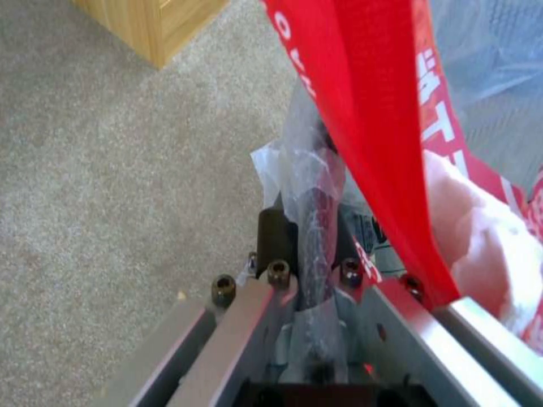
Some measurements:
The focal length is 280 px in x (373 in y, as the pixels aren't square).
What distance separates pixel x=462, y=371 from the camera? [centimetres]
6.1 cm
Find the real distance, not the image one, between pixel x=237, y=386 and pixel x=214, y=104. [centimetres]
51.2 cm
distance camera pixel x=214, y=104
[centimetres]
53.3 cm
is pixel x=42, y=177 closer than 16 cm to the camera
no
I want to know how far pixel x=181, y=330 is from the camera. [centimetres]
7.3 cm
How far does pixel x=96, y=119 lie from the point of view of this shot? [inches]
18.1 in
